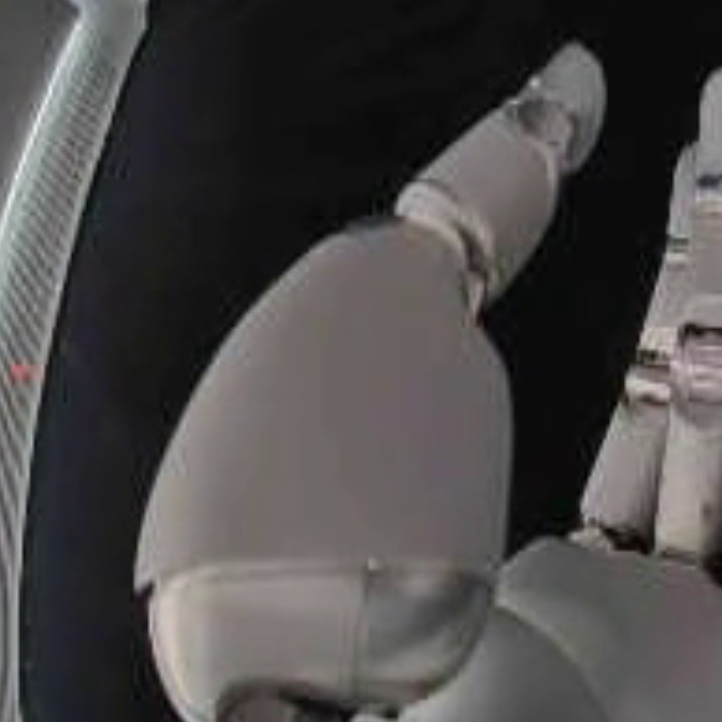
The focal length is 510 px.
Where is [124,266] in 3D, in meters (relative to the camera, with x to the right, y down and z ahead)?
(-0.775, -0.212, 1.622)

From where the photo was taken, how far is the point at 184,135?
60.53 inches

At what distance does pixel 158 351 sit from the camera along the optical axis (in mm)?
1413

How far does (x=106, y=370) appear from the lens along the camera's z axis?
5.049 feet

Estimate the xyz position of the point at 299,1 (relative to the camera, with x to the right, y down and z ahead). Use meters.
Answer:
(-0.218, -0.773, 1.304)

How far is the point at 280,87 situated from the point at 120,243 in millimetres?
757

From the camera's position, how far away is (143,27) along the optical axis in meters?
1.988

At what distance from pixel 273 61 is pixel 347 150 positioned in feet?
1.420

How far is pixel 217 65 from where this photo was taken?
1504mm

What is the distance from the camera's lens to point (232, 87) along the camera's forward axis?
141.9 cm

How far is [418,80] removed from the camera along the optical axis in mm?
984

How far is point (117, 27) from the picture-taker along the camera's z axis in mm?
1946

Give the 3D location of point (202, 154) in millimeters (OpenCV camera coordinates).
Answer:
(-477, -448, 1440)

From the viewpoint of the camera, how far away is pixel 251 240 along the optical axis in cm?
122.6
